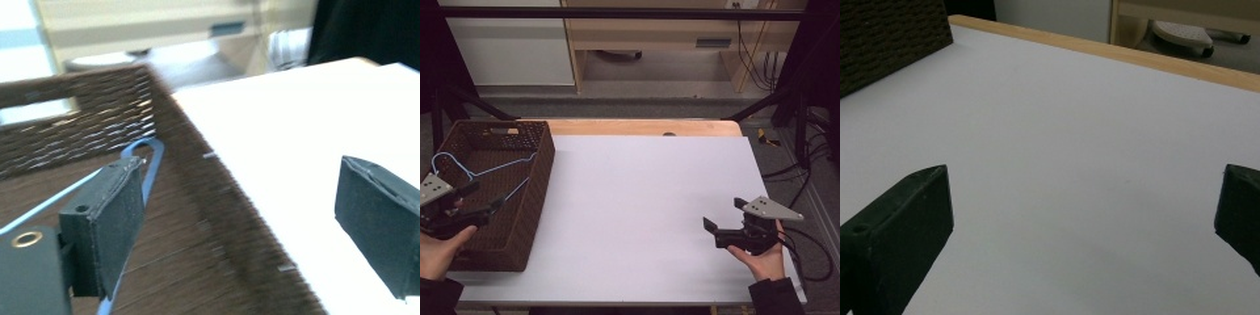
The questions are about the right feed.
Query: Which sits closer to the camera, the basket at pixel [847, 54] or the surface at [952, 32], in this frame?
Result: basket at pixel [847, 54]
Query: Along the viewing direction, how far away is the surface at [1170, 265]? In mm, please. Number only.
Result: 204
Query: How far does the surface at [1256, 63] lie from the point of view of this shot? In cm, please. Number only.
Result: 157.9
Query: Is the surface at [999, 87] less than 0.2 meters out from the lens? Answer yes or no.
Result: No
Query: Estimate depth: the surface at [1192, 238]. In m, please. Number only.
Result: 0.218
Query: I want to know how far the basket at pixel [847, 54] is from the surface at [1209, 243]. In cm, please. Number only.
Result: 48.2
